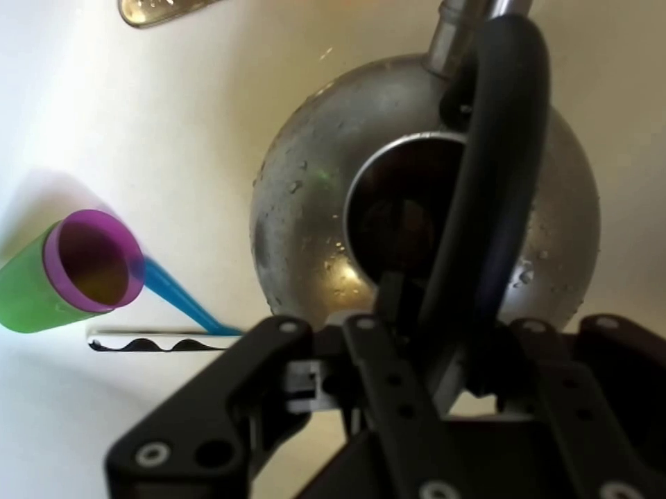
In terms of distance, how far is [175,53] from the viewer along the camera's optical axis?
335 millimetres

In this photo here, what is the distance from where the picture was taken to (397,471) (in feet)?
0.24

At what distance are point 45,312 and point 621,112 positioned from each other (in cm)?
41.8

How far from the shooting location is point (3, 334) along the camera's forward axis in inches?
16.53

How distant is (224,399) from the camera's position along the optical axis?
0.10 m

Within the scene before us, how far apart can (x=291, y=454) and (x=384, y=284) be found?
6.0cm

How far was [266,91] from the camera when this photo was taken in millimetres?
346

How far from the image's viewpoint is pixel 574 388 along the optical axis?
0.10 metres

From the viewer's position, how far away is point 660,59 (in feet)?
1.07

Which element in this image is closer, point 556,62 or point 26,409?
point 556,62

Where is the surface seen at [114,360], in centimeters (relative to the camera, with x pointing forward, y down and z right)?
(45.2, 10.0, -19.8)

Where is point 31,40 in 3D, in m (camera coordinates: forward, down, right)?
(0.326, -0.137, -0.198)

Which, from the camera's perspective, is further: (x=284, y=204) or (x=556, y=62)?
(x=556, y=62)

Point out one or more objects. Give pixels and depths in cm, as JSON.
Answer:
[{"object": "blue utensil", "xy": [178, 294], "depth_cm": 42.6}]

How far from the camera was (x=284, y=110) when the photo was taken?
1.156ft

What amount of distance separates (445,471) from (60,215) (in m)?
0.40

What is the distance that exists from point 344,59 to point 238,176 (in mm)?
112

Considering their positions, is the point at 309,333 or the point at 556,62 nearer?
the point at 309,333
